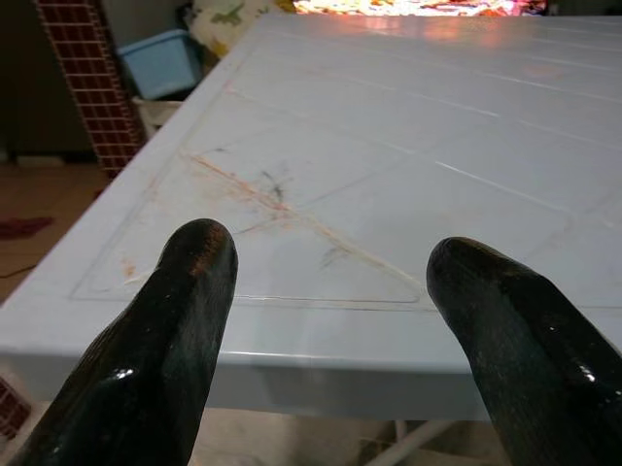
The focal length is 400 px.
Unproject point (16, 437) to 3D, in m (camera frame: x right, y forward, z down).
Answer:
(-0.641, 0.846, 0.439)

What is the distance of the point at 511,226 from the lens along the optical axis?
0.233 m

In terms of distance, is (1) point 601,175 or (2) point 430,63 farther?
(2) point 430,63

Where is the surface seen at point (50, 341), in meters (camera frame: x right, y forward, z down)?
(-0.120, 0.178, 0.049)

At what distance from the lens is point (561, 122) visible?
0.346m

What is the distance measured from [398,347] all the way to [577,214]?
6.14 inches

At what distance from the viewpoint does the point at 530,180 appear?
272 millimetres

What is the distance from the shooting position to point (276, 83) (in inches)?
17.27

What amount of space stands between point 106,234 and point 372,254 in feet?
0.513

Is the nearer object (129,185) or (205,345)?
(205,345)

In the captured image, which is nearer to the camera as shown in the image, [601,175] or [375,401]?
[375,401]

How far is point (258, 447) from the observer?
842mm

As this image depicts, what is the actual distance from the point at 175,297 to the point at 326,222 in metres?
0.176

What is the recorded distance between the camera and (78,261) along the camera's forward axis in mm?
216

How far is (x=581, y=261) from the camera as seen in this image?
20.9cm

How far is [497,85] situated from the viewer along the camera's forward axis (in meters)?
0.424
